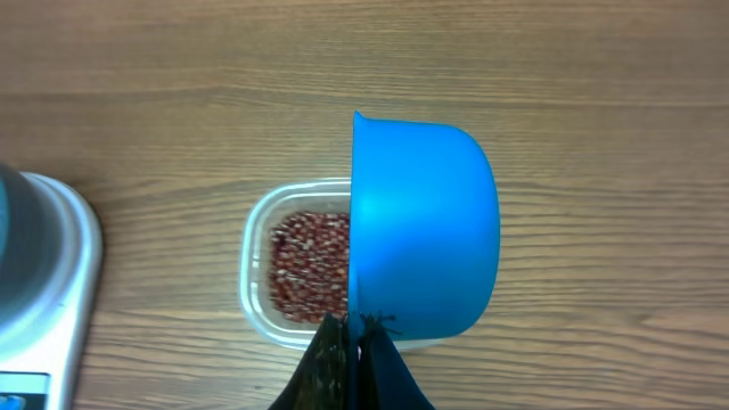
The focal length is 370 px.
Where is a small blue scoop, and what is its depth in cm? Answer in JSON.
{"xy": [424, 228], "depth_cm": 10.5}
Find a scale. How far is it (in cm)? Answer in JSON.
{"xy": [43, 330], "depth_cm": 29.0}
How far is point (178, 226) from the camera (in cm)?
33.6
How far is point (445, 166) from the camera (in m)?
0.113
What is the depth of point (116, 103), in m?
0.371
